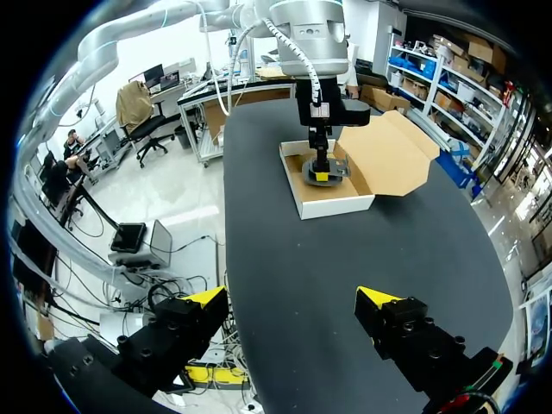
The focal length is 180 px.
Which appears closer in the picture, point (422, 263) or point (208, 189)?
point (422, 263)

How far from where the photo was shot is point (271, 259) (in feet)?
0.930

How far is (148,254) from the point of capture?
75.7 cm

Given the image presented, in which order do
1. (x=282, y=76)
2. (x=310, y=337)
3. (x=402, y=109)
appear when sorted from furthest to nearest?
1. (x=402, y=109)
2. (x=282, y=76)
3. (x=310, y=337)

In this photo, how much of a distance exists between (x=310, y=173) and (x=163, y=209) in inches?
58.11

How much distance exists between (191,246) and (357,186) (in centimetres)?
100.5

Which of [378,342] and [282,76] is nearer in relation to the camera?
[378,342]

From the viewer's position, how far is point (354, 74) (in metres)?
1.215

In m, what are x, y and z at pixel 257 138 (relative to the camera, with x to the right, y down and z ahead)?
(-0.093, -0.242, 0.491)

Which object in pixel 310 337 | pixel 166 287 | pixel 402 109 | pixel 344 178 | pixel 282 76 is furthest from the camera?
pixel 402 109

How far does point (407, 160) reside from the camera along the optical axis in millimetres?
290

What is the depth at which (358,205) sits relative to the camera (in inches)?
12.85

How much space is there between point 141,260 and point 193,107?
8.908 feet

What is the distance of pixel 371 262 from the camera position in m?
0.278

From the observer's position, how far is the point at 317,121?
240 millimetres

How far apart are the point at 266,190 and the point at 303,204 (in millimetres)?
106

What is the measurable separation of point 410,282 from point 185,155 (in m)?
2.224

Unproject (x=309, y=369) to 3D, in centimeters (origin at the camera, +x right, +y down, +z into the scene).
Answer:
(2.8, 20.4, 18.6)

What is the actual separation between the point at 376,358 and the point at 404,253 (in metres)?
0.194

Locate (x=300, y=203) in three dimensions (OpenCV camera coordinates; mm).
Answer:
(20, -29, 314)

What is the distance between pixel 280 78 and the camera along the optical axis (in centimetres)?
111.5

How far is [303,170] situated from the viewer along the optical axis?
35.9 cm

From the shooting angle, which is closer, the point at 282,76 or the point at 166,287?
the point at 166,287
